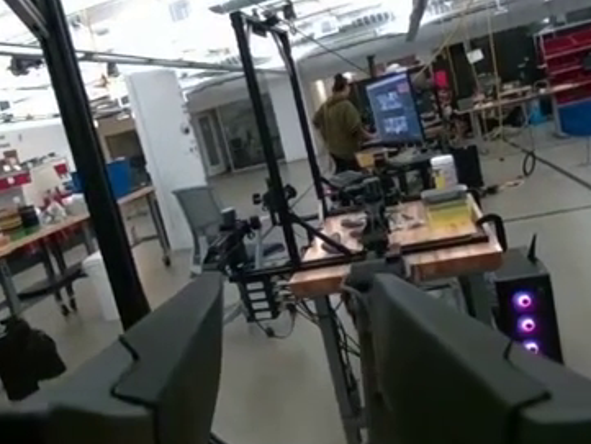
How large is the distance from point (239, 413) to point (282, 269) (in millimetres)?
1040

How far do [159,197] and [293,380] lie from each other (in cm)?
322.5

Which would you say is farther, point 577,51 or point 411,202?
point 577,51

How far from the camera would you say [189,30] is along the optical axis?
18.569ft

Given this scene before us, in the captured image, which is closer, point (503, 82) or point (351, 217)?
point (351, 217)

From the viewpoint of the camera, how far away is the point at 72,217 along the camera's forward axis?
491.1 cm

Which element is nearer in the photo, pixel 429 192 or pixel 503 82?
pixel 429 192

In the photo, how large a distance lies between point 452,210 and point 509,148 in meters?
4.836

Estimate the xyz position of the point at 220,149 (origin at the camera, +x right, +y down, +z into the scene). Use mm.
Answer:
(-848, -805, 5887)

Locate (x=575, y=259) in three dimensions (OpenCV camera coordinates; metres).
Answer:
(1.901, 0.255, 3.780)

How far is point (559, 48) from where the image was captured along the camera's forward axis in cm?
605.9

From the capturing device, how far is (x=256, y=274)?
2244mm

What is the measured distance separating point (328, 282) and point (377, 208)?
2.853ft

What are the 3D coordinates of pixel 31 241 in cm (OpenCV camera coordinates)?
(-212.8, 15.9, 413.6)

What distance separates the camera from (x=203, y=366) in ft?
0.272

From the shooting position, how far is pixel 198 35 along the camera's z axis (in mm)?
5689

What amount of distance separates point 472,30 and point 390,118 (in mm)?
3168

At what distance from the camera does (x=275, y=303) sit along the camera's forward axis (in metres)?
2.320

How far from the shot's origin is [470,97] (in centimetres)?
624.9

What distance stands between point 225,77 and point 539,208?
3428 mm

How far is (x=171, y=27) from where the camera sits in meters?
5.611

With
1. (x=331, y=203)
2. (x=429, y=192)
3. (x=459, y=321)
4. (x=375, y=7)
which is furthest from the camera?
(x=375, y=7)

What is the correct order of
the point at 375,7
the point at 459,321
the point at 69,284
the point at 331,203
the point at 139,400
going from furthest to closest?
the point at 375,7 → the point at 69,284 → the point at 331,203 → the point at 459,321 → the point at 139,400
